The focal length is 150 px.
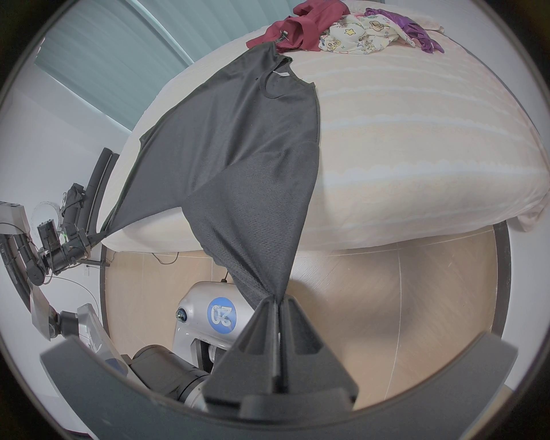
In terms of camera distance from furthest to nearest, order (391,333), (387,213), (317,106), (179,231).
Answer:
(391,333), (179,231), (317,106), (387,213)

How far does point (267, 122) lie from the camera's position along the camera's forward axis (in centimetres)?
20.4

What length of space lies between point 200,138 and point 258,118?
0.118 meters

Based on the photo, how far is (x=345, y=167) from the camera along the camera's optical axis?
0.147 m

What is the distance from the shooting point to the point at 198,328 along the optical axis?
339 millimetres

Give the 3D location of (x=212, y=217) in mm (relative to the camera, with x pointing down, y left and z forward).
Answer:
(-3, 75, 170)

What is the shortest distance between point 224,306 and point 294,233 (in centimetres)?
33.5

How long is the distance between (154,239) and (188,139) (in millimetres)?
262

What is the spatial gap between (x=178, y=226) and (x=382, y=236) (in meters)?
0.352

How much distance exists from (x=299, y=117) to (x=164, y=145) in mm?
337

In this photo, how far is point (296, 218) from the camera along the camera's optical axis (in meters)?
0.130

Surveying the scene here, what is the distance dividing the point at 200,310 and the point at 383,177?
0.493 m

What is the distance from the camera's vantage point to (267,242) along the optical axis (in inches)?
5.16

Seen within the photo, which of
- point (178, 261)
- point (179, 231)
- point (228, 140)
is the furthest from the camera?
point (178, 261)

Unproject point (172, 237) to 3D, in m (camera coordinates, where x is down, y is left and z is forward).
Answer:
(0.038, 0.226, 0.289)

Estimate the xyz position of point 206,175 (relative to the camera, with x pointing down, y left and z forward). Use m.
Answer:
(-0.069, 0.104, 0.211)

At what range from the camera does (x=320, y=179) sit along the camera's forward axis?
0.155 metres

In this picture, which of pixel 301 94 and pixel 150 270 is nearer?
pixel 301 94

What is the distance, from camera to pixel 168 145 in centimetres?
28.9

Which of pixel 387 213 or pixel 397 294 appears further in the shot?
pixel 397 294

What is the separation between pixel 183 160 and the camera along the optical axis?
0.247m

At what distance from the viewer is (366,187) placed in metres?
0.141

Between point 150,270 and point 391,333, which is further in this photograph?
point 150,270
